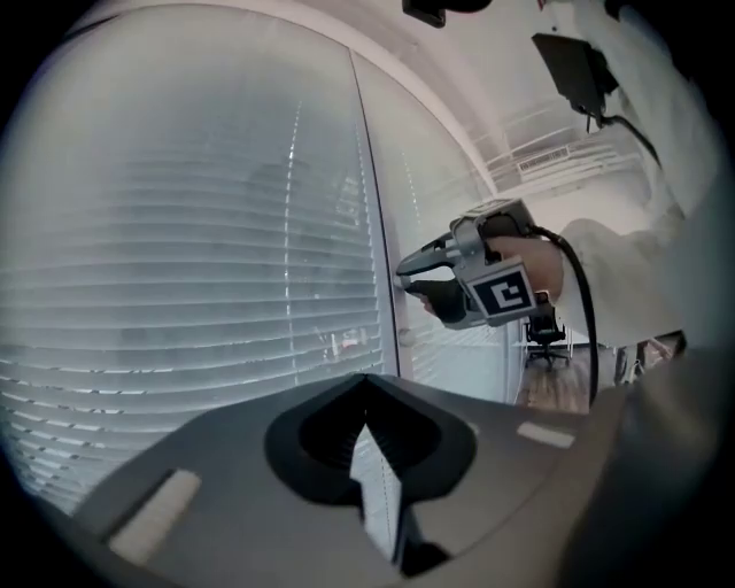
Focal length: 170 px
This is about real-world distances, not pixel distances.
The estimated distance from pixel [505, 280] to pixel [453, 370] is 33.9 centimeters.
From the viewpoint of this photo, pixel [507, 291] is 12.6 centimeters away.
The z-distance from the camera to pixel [271, 370] is 15.8 centimeters.
The depth at pixel [241, 326] is 14.8 centimeters.
From the viewpoint, pixel [302, 248] is farther than pixel [505, 280] by approximately 7.5 centimeters.
The estimated distance from pixel [490, 273] to pixel [302, 248] is 19.5 centimeters.
Between pixel [490, 273] and pixel [453, 370], the object deeper in the scene is pixel [453, 370].
